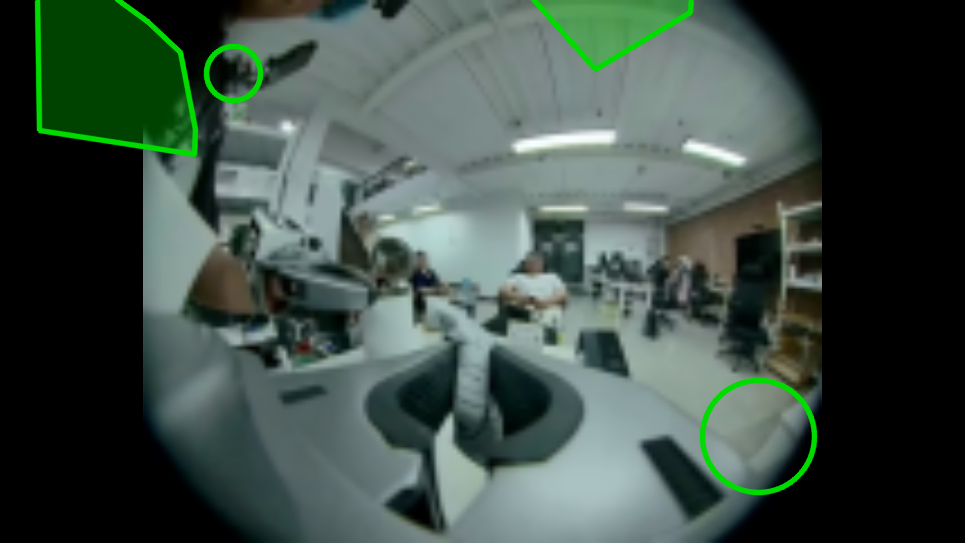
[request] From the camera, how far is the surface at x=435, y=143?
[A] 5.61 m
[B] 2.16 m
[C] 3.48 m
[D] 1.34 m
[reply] [B] 2.16 m
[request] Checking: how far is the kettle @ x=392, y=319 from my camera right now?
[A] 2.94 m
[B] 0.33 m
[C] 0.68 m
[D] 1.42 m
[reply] [B] 0.33 m
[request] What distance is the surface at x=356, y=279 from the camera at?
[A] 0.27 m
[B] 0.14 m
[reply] [B] 0.14 m
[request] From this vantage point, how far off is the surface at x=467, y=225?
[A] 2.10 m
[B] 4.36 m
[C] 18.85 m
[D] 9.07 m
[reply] [B] 4.36 m
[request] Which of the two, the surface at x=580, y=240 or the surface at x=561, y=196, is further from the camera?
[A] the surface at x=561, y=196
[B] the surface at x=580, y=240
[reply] [B] the surface at x=580, y=240
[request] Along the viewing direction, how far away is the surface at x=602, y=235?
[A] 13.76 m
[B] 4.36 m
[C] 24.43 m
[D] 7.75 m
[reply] [B] 4.36 m
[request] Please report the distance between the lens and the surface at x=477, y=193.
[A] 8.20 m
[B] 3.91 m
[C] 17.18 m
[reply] [B] 3.91 m
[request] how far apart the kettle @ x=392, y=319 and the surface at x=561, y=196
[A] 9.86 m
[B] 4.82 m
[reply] [B] 4.82 m
